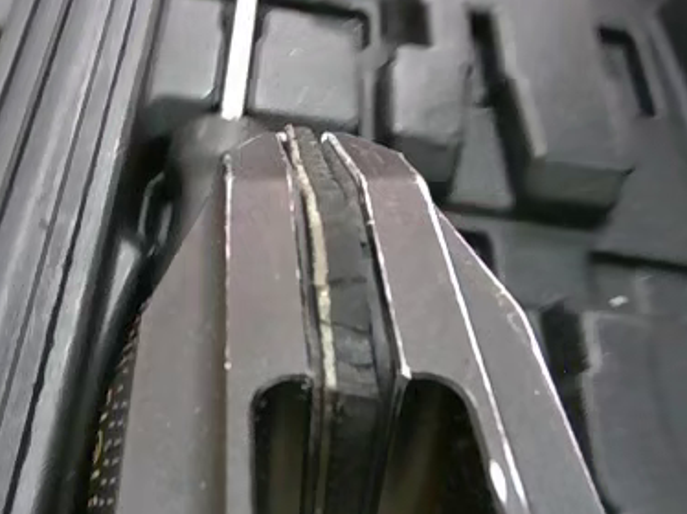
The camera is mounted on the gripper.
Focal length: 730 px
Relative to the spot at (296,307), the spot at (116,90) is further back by 6.4 centimetres.
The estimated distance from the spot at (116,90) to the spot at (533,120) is 8.5 centimetres.
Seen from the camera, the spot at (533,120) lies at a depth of 15.3 centimetres.
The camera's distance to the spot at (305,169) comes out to 7.8 centimetres.
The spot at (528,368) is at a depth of 6.3 centimetres.
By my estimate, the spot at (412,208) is 7.2 centimetres from the camera.
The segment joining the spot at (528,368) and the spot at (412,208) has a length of 1.9 centimetres.
